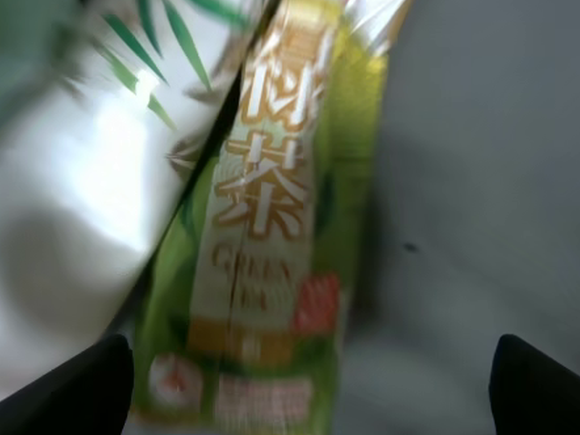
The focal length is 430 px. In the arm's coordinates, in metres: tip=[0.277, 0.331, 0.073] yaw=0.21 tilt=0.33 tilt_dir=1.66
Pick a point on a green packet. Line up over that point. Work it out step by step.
Green packet: at (243, 317)
Spot straight below the gripper: (300, 359)
Error right in the picture ~ -0.013 m
Error up in the picture ~ 0.011 m
Picture right, in the arm's axes = (cos(yaw), sin(yaw)) = (cos(0.21), sin(0.21)) = (0.978, 0.208)
Picture up, in the arm's axes = (-sin(yaw), cos(yaw)) = (-0.208, 0.978)
Move = error right * picture right + error up * picture up = -0.013 * (0.978, 0.208) + 0.011 * (-0.208, 0.978) = (-0.015, 0.008) m
New position = tip + move = (0.277, 0.331) + (-0.015, 0.008) = (0.262, 0.339) m
Length of the move = sqrt((-0.015)**2 + 0.008**2) = 0.017 m
Lined up before moving (within 0.02 m)? 0.017 < 0.02, so yes
